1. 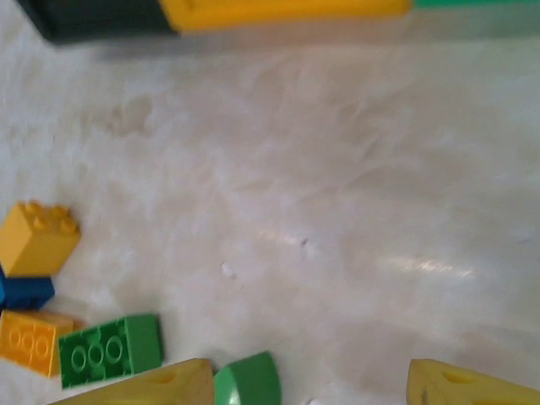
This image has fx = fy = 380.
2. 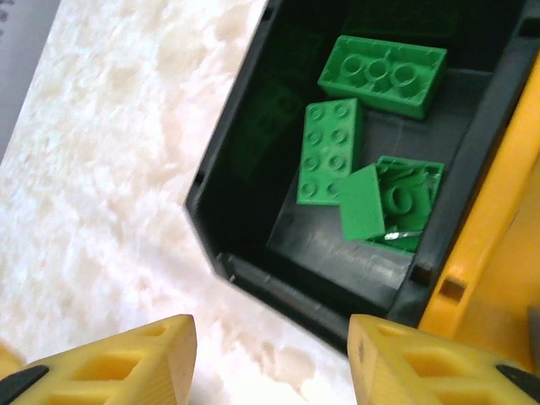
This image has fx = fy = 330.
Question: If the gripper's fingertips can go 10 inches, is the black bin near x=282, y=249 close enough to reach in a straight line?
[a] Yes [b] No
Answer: a

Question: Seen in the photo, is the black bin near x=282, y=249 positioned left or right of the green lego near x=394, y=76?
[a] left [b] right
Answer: a

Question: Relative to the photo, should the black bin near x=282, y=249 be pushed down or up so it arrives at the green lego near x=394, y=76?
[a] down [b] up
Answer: b

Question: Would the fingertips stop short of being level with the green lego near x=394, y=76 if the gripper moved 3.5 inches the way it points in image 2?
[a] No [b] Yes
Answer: b

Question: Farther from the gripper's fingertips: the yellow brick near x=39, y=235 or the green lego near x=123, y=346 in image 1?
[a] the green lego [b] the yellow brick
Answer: b

